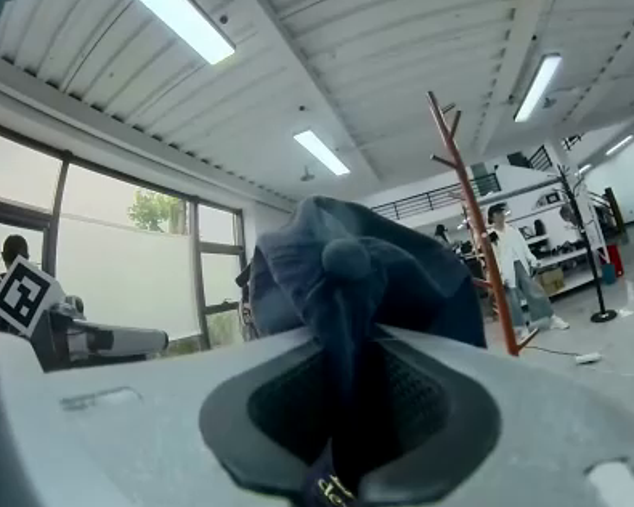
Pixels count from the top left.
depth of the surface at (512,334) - 0.57 m.
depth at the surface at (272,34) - 1.19 m.
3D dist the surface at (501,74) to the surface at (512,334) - 2.71 m.
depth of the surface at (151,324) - 2.67 m.
